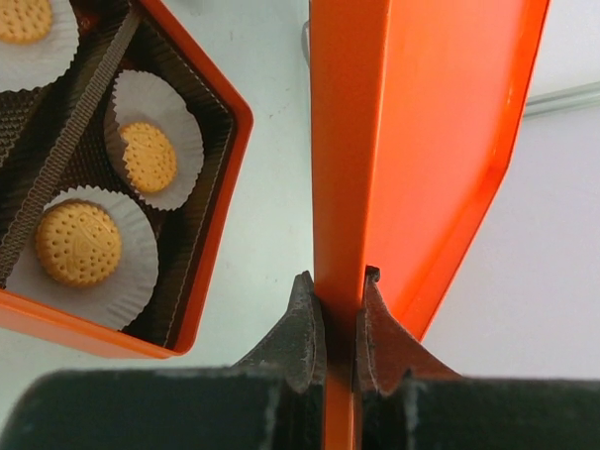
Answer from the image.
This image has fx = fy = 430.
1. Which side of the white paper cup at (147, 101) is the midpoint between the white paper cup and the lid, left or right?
Right
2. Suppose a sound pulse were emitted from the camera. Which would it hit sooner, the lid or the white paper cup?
The lid
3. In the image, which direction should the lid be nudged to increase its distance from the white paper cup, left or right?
Right
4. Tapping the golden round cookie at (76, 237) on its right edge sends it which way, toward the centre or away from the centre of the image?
Away from the centre
